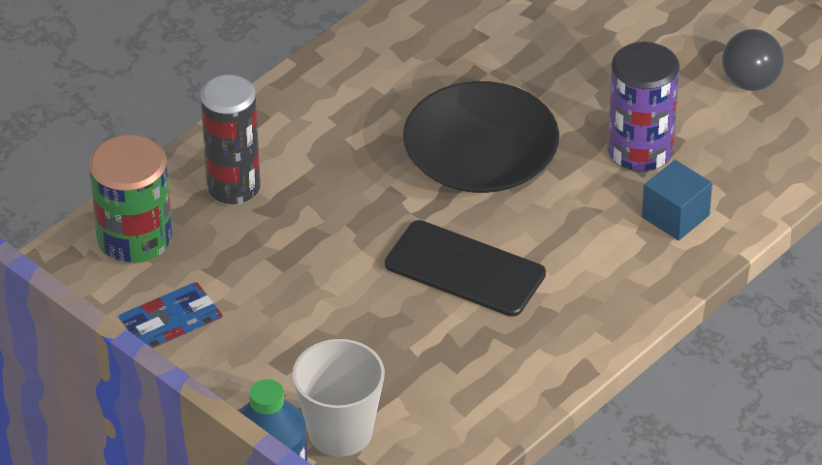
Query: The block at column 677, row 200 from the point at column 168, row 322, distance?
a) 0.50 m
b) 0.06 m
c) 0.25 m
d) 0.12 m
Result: a
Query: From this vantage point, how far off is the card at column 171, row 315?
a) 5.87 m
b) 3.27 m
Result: b
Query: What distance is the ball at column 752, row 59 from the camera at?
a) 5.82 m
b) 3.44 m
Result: b
